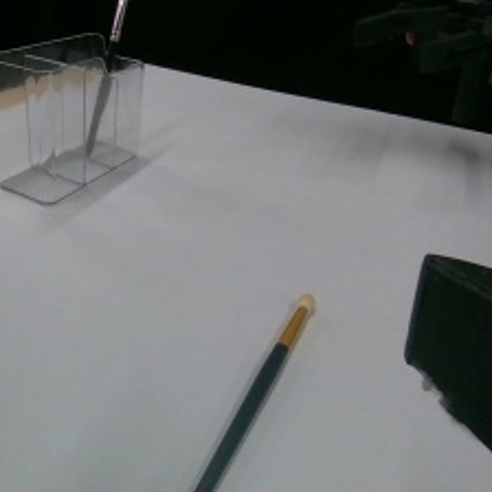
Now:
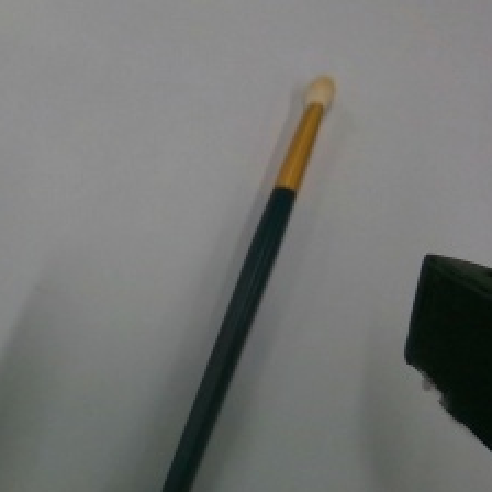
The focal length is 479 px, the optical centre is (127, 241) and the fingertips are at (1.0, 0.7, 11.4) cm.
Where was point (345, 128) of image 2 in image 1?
[324, 325]
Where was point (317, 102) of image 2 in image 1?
[303, 306]
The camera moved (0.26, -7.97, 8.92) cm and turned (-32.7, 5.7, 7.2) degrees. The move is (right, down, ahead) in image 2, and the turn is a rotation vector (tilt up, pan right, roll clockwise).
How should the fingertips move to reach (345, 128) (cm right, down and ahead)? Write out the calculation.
In image 1: (324, 325)
Lens distortion: small
Corrected for the turn = (324, 325) rotated by (32.7, -5.7, -7.2) degrees = (274, 18)
Disparity in y = 18 - 128 = -110 px
Pixels from centre = 18 - 241 = -223 px
Depth = (focal length × move down - pixels from centre × move ahead) / disparity = (479 × (-7.97) - (-223) × 8.92) / (-110) = (-3817.63 - (-1989.16)) / (-110) = -1828.47 / (-110) = 16.6 cm
Right of the camera = (x - centre x) × depth / focal length = (345 - 127) × 16.6 / 479 = 7.6 cm
Down from the camera = (y - centre y) × depth / focal length = (128 - 241) × 16.6 / 479 = -3.9 cm
Offset = (right, down, depth) - fingertips = (7.6, -3.9, 16.6) - (1.0, 0.7, 11.4) = (6.6, -4.6, 5.2) cm
Between the fingers? no
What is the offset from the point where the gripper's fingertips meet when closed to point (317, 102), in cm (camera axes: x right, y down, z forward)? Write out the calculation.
In image 1: (303, 306)
Lens distortion: small
Corrected for the turn = (303, 306) rotated by (32.7, -5.7, -7.2) degrees = (254, -2)
Disparity in y = -2 - 102 = -104 px
Pixels from centre = -2 - 241 = -243 px
Depth = (focal length × move down - pixels from centre × move ahead) / disparity = (479 × (-7.97) - (-243) × 8.92) / (-104) = (-3817.63 - (-2167.56)) / (-104) = -1650.07 / (-104) = 15.9 cm
Right of the camera = (x - centre x) × depth / focal length = (317 - 127) × 15.9 / 479 = 6.3 cm
Down from the camera = (y - centre y) × depth / focal length = (102 - 241) × 15.9 / 479 = -4.6 cm
Offset = (right, down, depth) - fingertips = (6.3, -4.6, 15.9) - (1.0, 0.7, 11.4) = (5.3, -5.3, 4.5) cm
Between the fingers? no
